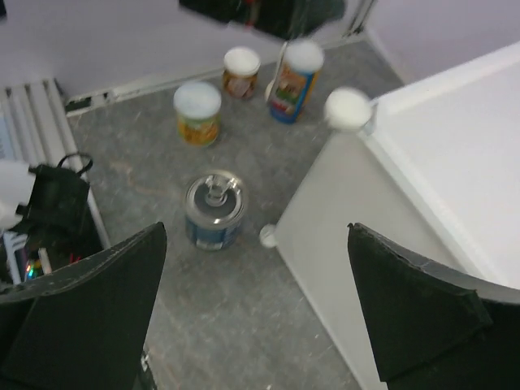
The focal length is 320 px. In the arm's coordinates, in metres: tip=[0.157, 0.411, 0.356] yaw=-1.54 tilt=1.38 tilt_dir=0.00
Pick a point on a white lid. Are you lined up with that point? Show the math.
White lid: pixel (197, 101)
Going straight down, the gripper lands at: (219, 320)
Offset right in the picture ≈ -0.056 m
Offset up in the picture ≈ 0.318 m
Picture right, in the arm's axes = (cos(yaw), sin(yaw)) = (cos(-1.54), sin(-1.54)) = (0.031, -1.000)
Picture up, in the arm's axes = (-sin(yaw), cos(yaw)) = (1.000, 0.031)
Move = offset right × picture right + offset up × picture up = -0.056 × (0.031, -1.000) + 0.318 × (1.000, 0.031) = (0.316, 0.066) m
Target = tip + move = (0.157, 0.411) + (0.316, 0.066) = (0.473, 0.477) m
Length of the move = √(0.316² + 0.066²) = 0.323 m
Lined up (within 0.02 m)? 0.323 ≥ 0.02, so no
